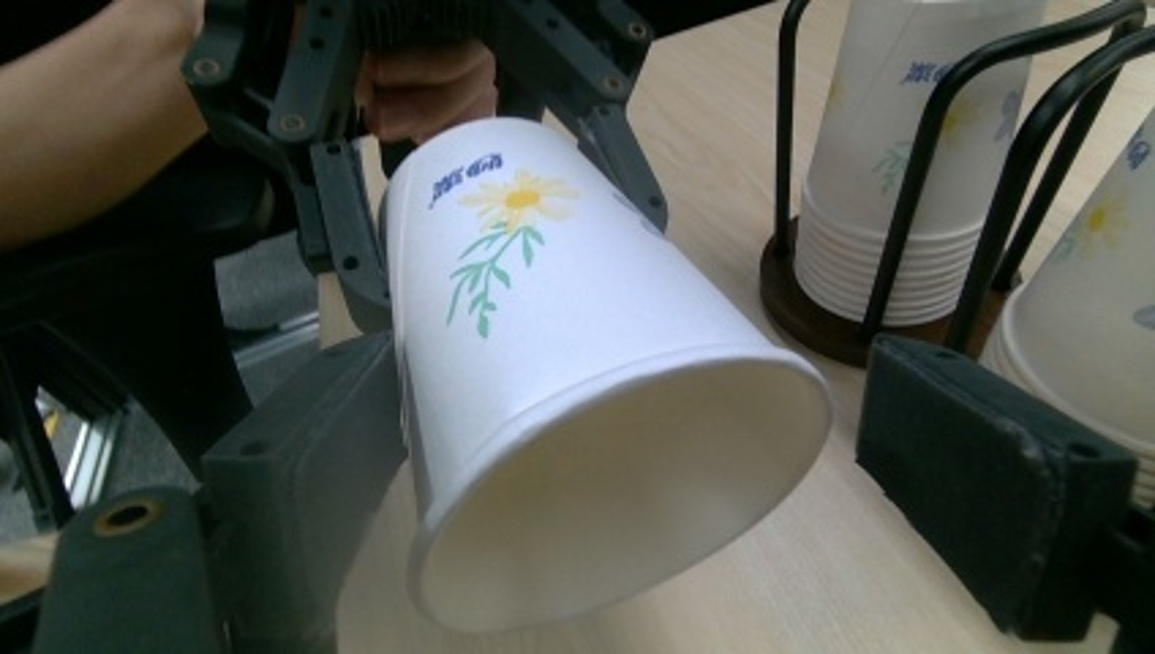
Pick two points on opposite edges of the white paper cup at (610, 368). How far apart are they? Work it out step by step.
Physical span ~ 7.8 cm
Opposite edges: (595, 170), (628, 596)
Apparent span = sqrt((628 - 595)**2 + (596 - 170)**2) = 427 px
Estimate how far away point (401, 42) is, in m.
0.17
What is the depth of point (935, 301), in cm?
23.4
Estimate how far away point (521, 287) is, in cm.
7.9
